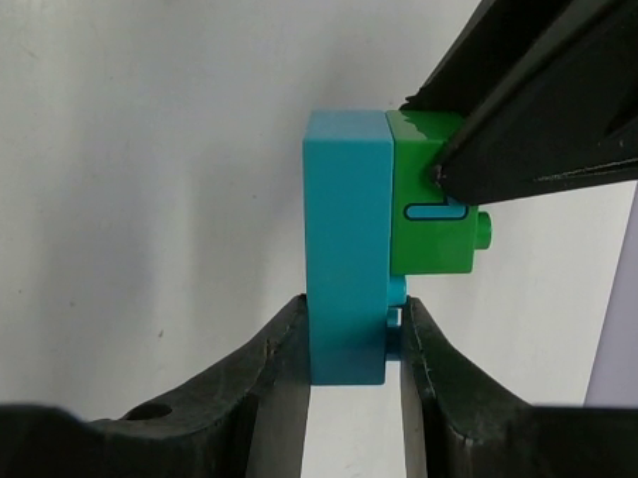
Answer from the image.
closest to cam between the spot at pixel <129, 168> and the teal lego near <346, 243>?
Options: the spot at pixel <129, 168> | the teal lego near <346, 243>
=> the teal lego near <346, 243>
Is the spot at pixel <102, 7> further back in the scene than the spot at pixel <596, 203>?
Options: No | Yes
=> No
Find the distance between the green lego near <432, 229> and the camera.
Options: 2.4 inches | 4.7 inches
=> 4.7 inches
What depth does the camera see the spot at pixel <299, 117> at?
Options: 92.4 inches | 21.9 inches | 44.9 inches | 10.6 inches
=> 10.6 inches
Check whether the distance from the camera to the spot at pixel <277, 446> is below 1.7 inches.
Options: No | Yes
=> No
